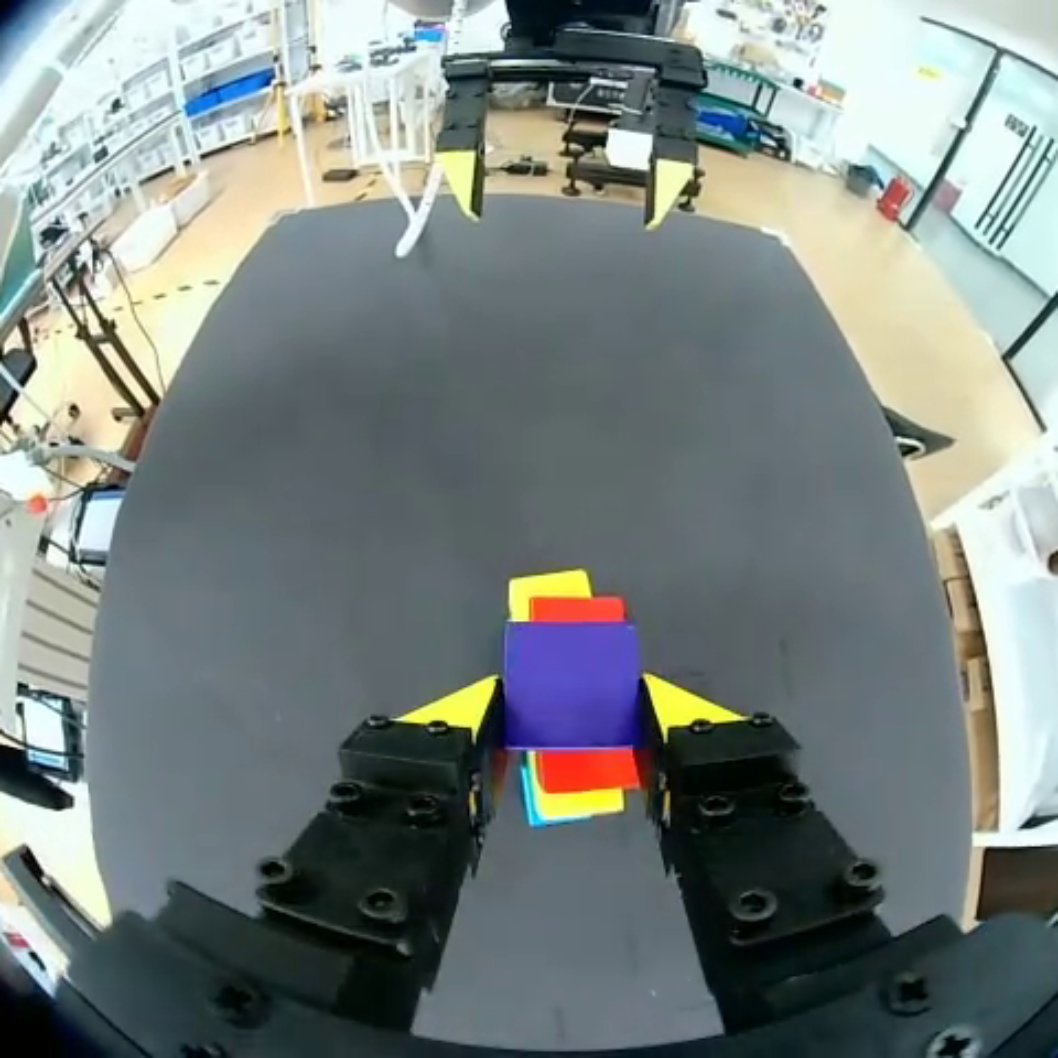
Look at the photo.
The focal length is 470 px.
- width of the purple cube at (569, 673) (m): 0.038
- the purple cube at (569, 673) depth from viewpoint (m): 0.126
